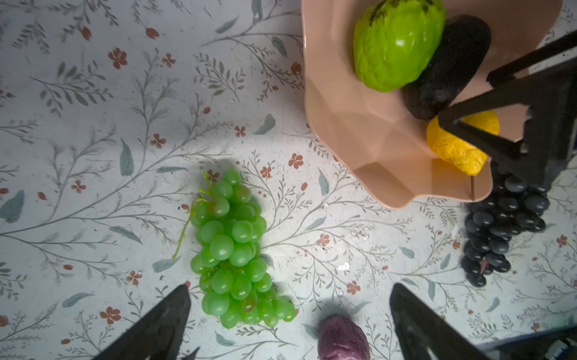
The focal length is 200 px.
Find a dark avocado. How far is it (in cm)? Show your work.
Pixel: (446, 68)
Edge pixels: (432, 58), (468, 82)
Span in the image = √((468 − 432)² + (82 − 58)²) = 43 px
Actual span ≈ 4.2 cm
Distance from the camera = focal length × actual span ÷ span in the image = 200 × 4.2 ÷ 43 = 19.5 cm
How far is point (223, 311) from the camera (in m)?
0.173
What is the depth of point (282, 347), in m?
0.257
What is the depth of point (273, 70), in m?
0.216
